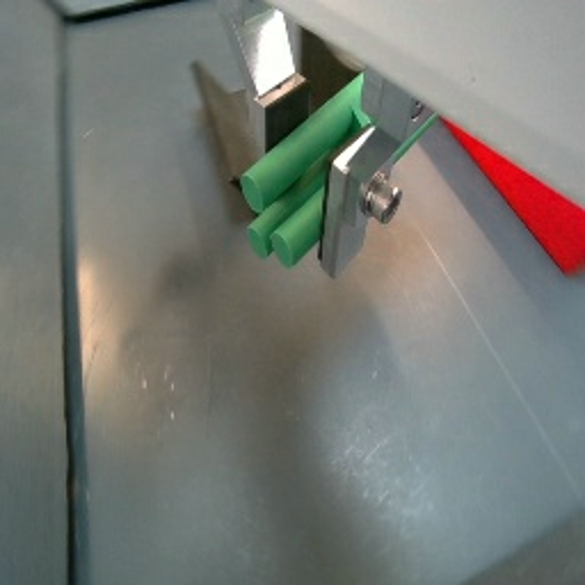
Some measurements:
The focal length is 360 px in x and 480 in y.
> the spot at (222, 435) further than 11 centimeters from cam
Yes
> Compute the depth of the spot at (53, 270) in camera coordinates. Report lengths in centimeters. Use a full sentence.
The z-distance from the camera to the spot at (53, 270) is 23.3 centimeters.
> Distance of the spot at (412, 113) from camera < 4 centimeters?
No
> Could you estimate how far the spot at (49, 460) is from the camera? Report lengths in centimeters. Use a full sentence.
The z-distance from the camera to the spot at (49, 460) is 17.8 centimeters.
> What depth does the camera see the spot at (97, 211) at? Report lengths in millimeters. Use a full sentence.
Seen from the camera, the spot at (97, 211) lies at a depth of 276 millimeters.
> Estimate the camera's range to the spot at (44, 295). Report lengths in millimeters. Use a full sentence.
The range from the camera to the spot at (44, 295) is 220 millimeters.
